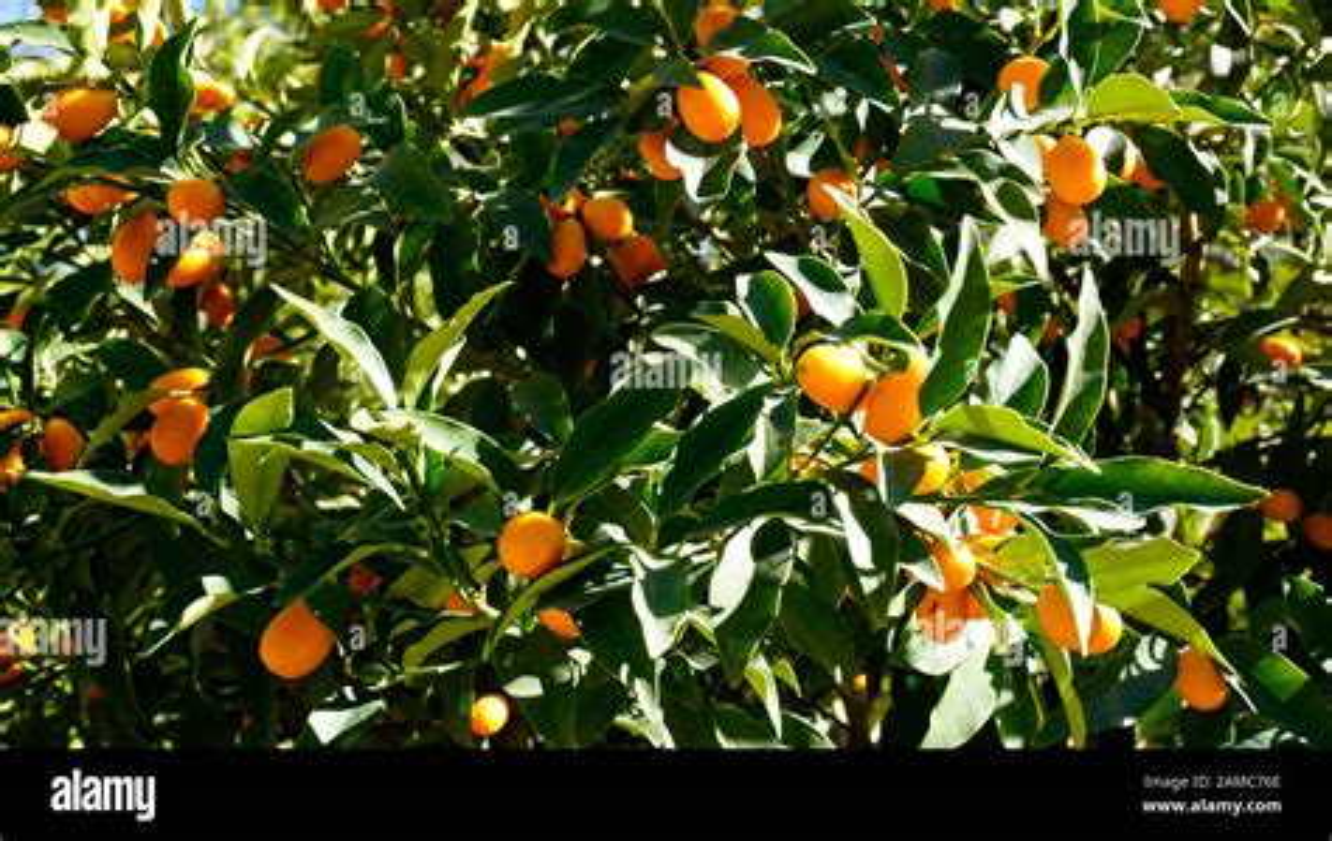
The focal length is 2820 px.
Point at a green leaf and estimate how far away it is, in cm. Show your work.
Pixel: (1147, 485)
Edges: (1035, 482), (1263, 490)
Span in pixels = sqrt((1263 - 1035)^2 + (490 - 482)^2) = 228 px
Actual span: about 9.4 cm
Depth = focal length * actual span / span in pixels = 2820 * 9.4 / 228 = 116.3 cm
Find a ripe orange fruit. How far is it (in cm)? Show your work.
Pixel: (895, 403)
Edges: (875, 440), (917, 355)
Span in pixels = sqrt((917 - 875)^2 + (440 - 355)^2) = 95 px
Actual span: about 3.8 cm
Depth = focal length * actual span / span in pixels = 2820 * 3.8 / 95 = 112.8 cm
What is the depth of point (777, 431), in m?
1.133
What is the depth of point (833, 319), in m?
1.157
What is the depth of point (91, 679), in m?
1.430
